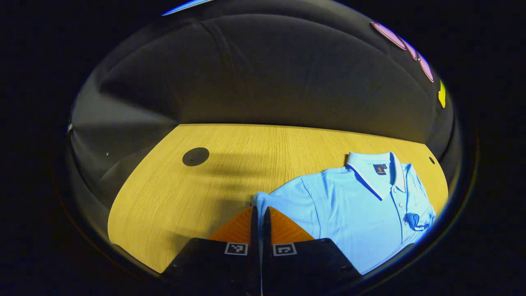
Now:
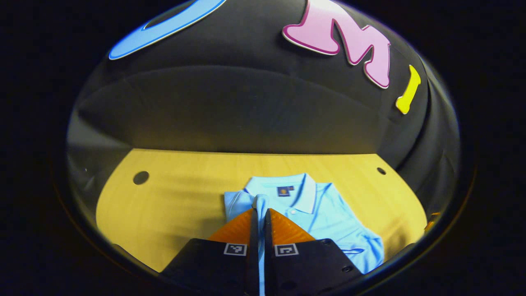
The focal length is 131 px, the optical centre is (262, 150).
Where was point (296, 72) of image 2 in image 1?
[390, 51]
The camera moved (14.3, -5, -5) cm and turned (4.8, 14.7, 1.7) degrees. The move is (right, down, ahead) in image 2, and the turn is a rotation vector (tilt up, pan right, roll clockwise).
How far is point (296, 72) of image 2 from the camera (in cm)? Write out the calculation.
Same point in image 1: (390, 51)
Lens distortion: too large to triangulate
Depth by eye: about 18.0 cm
